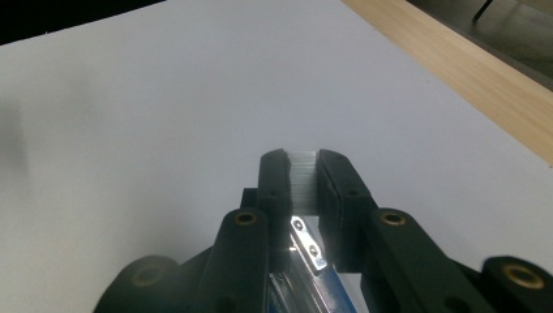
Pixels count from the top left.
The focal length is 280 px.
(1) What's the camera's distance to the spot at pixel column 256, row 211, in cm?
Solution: 7.4 cm
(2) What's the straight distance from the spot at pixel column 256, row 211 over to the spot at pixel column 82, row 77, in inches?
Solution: 12.1 in
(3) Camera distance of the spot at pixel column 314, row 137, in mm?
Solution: 231 mm
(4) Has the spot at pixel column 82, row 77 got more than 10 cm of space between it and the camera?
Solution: yes
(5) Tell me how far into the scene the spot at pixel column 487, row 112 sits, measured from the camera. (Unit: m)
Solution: 0.259 m
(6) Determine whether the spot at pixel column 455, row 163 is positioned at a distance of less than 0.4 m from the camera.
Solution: yes
